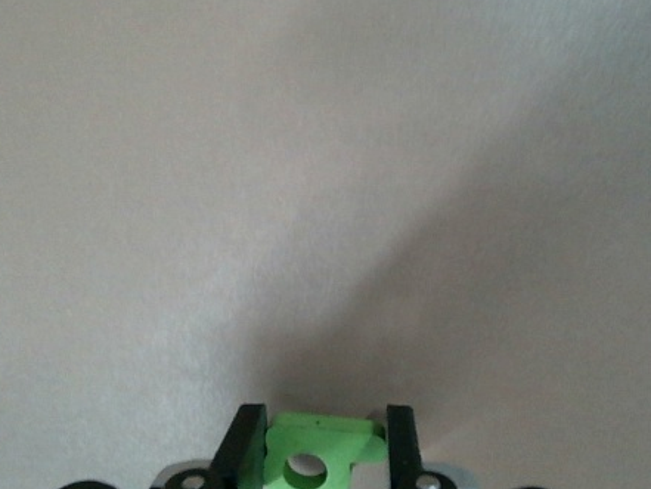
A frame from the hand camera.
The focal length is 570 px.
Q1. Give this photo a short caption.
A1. Green piece between black gripper fingers

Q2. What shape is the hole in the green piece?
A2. Round

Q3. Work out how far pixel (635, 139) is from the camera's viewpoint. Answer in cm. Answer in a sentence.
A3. Seen from the camera, pixel (635, 139) lies at a depth of 14.9 centimetres.

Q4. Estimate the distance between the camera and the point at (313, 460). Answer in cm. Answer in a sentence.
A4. The image puts the point at (313, 460) at a depth of 16.7 centimetres.

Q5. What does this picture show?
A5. A gripper with black fingers and a bright green piece between them is seen against a plain greyish-beige surface with a soft shadow across it.

